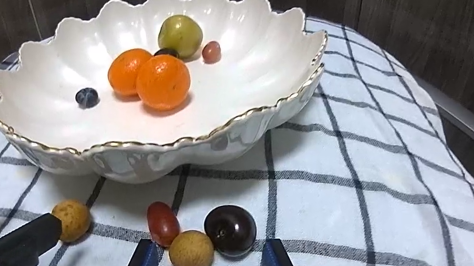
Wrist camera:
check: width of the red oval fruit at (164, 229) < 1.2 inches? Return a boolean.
True
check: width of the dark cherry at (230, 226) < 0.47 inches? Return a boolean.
False
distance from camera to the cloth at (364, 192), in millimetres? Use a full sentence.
The cloth at (364, 192) appears at a camera distance of 175 millimetres.
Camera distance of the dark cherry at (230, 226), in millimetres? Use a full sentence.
The estimated depth of the dark cherry at (230, 226) from the camera is 146 millimetres.
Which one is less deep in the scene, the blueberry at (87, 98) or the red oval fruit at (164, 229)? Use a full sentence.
Of the blueberry at (87, 98) and the red oval fruit at (164, 229), the one in front from the camera's view is the red oval fruit.
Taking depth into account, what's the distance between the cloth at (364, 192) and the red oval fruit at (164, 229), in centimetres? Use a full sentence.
Between the cloth at (364, 192) and the red oval fruit at (164, 229), the distance is 13.1 centimetres.
